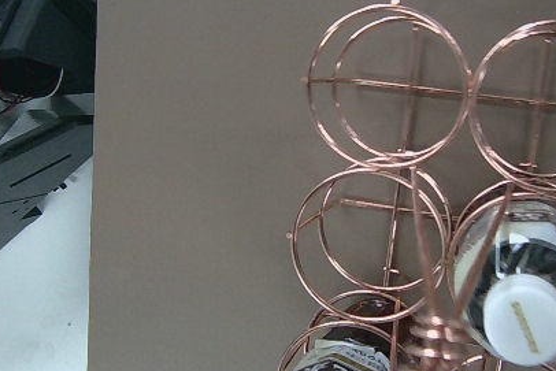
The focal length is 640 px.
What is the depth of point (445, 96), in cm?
44.7
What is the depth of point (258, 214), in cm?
48.2
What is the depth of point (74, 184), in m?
0.620
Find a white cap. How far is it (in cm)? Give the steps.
Position in the image: (525, 311)
Opposite edges: (525, 274), (525, 364)
Size in the image = 364 - 274 = 90 px
True size ≈ 3.8 cm
Distance from the camera = focal length · true size / size in the image = 640 · 3.8 / 90 = 27.0 cm
